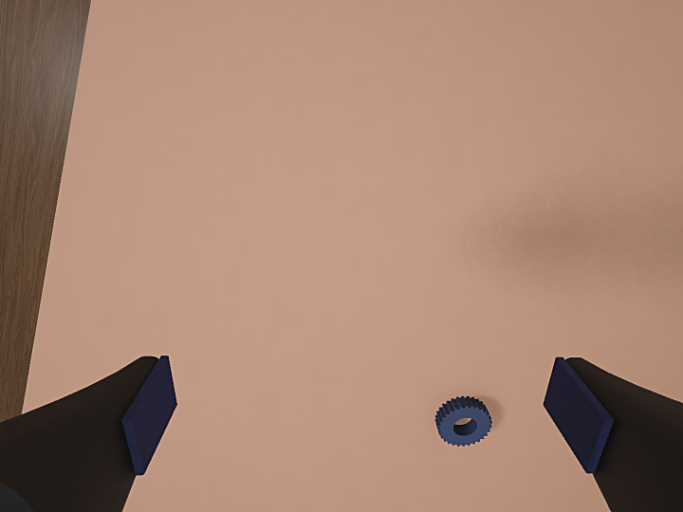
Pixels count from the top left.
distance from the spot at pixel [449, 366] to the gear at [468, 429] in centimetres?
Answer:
The distance is about 4.2 cm.
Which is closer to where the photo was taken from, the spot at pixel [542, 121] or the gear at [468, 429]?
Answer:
The spot at pixel [542, 121] is closest.
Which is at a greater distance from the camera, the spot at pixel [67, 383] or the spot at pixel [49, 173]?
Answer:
Farther: the spot at pixel [49, 173]
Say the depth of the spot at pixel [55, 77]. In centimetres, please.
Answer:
95.9 cm.
